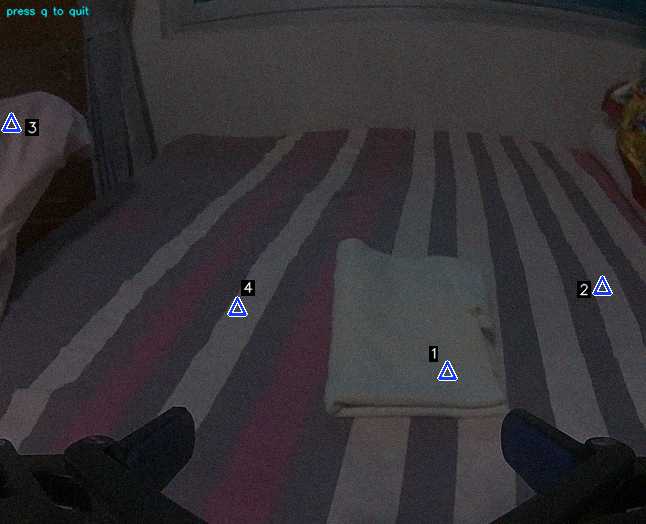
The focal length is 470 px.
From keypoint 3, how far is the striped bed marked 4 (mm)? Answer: 567
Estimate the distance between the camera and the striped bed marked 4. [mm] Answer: 620
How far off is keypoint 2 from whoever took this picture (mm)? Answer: 607
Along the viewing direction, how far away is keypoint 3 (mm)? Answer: 691
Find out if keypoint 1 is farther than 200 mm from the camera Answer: Yes
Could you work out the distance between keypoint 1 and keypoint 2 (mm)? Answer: 336
